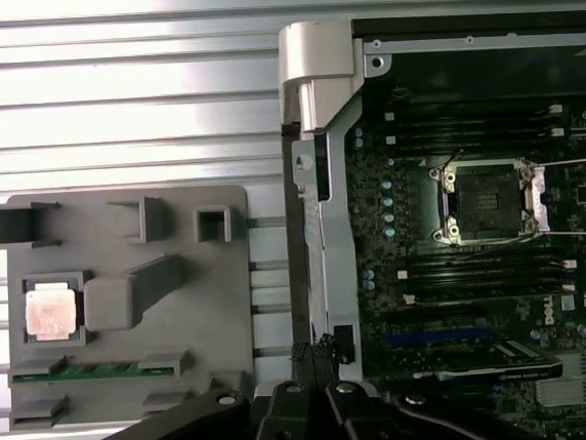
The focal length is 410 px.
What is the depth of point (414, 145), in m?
0.360
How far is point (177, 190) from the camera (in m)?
0.373
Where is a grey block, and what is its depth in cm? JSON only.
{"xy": [118, 302], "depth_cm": 22.9}
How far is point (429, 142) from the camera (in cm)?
36.1
